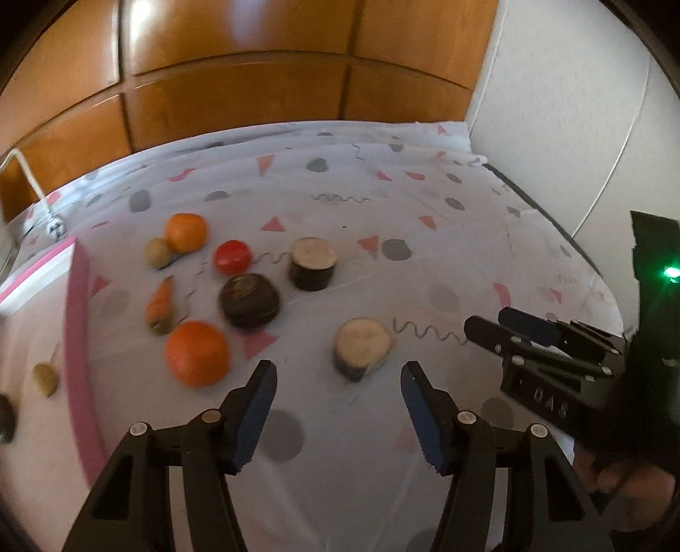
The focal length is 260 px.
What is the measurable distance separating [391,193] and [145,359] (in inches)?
12.21

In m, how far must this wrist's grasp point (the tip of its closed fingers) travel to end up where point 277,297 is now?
0.064

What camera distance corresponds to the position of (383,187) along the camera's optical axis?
12.30 inches

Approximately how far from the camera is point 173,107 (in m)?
0.266

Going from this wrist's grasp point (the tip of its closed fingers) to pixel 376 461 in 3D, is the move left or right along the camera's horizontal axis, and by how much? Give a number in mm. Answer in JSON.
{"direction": "right", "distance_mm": 22}

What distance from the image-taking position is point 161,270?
0.186m

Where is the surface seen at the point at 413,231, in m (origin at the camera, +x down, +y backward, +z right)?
(-0.067, -0.260, 0.080)

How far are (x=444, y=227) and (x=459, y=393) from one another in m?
0.193

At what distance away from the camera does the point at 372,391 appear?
0.151 metres

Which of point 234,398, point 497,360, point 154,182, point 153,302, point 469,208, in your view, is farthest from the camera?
point 469,208

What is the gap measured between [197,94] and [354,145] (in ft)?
0.879

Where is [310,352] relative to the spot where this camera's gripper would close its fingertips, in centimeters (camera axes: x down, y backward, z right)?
(0.2, -3.3, -1.7)

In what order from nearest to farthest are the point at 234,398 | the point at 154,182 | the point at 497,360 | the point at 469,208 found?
the point at 234,398 < the point at 497,360 < the point at 154,182 < the point at 469,208

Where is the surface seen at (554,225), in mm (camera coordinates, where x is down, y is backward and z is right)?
(-146, -391, 454)

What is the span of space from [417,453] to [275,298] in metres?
0.131

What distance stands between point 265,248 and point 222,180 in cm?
12.7

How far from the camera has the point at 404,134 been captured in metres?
0.448

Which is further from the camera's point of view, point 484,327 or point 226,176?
point 226,176

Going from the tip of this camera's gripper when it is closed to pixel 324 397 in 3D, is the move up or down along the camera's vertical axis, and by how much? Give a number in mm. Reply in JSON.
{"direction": "down", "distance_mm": 25}

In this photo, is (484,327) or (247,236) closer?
(484,327)

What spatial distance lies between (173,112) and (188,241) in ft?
0.950

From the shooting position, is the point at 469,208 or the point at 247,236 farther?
the point at 469,208

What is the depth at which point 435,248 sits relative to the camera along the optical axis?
0.248 m

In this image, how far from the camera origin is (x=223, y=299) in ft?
0.516

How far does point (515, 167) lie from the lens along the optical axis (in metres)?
0.465

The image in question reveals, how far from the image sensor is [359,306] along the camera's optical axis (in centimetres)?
19.2

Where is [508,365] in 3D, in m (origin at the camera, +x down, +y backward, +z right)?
(0.032, -0.099, 0.079)
